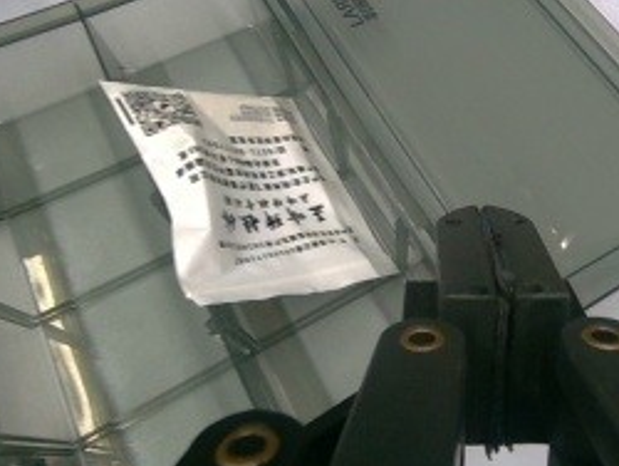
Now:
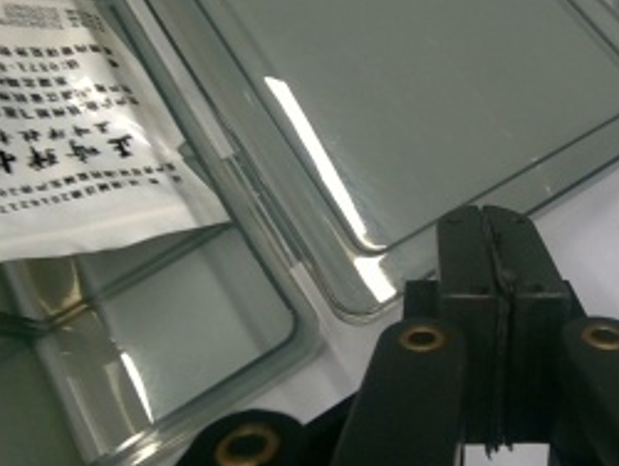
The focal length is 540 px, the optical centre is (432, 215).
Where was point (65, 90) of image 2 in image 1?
[279, 169]
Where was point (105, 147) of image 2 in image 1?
[308, 213]
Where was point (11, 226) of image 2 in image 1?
[268, 270]
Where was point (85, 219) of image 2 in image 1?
[309, 267]
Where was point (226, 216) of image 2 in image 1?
[396, 269]
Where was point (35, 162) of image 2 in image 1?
[270, 223]
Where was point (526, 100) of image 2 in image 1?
[611, 192]
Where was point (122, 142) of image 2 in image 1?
[317, 210]
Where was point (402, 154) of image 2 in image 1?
hidden
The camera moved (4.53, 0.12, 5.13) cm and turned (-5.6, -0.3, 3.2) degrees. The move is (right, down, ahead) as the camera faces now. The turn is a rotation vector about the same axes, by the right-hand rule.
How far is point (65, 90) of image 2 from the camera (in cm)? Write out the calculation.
In image 1: (279, 169)
Lens distortion: small
With the camera's turn undone = (279, 169) rotated by (5.6, 0.3, -3.2) degrees = (276, 124)
Parallax in x = 276 − 65 = 211 px
Pixels from centre = 276 − 432 = -156 px
Depth = (focal length × move right − pixels from centre × move ahead) / parallax = (540 × 4.53 − (-156) × 5.13) / 211 = (2446.2 − (-800.28)) / 211 = 3246.48 / 211 = 15.4 cm
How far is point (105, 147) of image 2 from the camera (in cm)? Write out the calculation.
In image 1: (308, 213)
Lens distortion: small
With the camera's turn undone = (308, 213) rotated by (5.6, 0.3, -3.2) degrees = (309, 167)
Parallax in x = 309 − 105 = 204 px
Pixels from centre = 309 − 432 = -123 px
Depth = (focal length × move right − pixels from centre × move ahead) / parallax = (540 × 4.53 − (-123) × 5.13) / 204 = (2446.2 − (-630.99)) / 204 = 3077.19 / 204 = 15.1 cm
